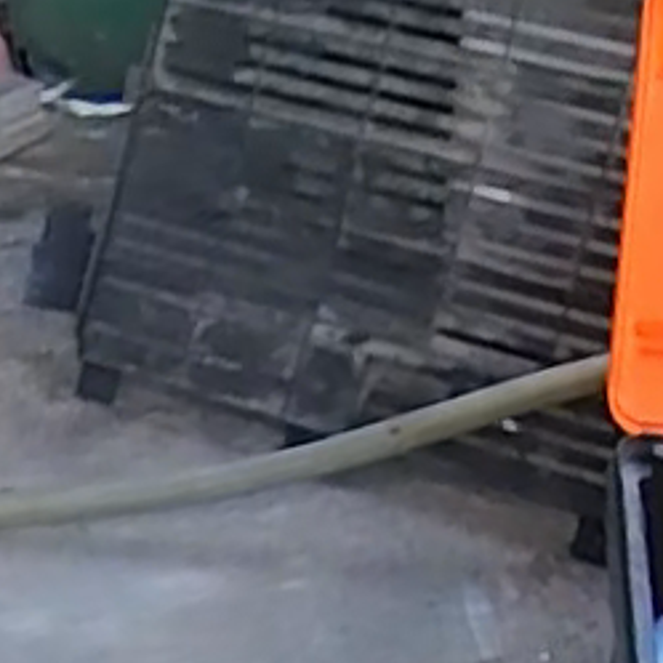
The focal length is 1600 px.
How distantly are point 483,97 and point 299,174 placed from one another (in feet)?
0.46

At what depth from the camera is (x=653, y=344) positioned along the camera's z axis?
2.734 ft

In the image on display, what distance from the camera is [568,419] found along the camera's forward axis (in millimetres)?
987

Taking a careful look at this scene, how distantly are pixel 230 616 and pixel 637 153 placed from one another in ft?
1.12

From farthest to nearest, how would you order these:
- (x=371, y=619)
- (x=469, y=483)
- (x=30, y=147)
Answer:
(x=30, y=147), (x=469, y=483), (x=371, y=619)

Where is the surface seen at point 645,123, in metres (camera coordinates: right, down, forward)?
(0.166, -0.109, 0.843)

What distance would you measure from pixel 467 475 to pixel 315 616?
159 millimetres

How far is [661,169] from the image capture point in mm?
844

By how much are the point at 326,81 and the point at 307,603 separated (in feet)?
1.19

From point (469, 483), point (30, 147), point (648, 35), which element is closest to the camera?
point (648, 35)

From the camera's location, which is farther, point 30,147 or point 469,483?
point 30,147

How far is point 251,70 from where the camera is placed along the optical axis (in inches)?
43.55

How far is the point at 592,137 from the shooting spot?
1.00 meters

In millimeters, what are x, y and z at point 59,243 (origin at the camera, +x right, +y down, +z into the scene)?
(-184, -59, 1090)

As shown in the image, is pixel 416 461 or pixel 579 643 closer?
pixel 579 643

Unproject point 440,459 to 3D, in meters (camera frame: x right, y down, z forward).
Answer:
(0.071, 0.083, 1.033)

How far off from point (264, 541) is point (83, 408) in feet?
0.58

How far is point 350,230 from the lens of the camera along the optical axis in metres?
1.05

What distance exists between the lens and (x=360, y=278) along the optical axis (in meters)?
1.04

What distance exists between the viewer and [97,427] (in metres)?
1.06

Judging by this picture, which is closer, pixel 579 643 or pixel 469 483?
pixel 579 643

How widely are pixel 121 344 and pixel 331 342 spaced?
14.3 centimetres

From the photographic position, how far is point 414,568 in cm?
96.3
